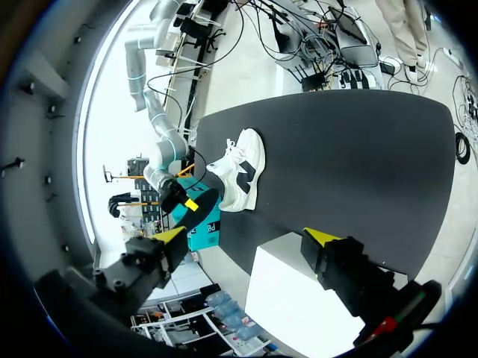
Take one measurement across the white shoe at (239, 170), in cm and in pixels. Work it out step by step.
Real span ≈ 25.7 cm
Edges: (229, 139), (252, 210)
Span in the image = √((252 − 229)² + (210 − 139)²) = 75 px
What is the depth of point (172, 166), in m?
3.262
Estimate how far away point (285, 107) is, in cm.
43.7
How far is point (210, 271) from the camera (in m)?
2.702
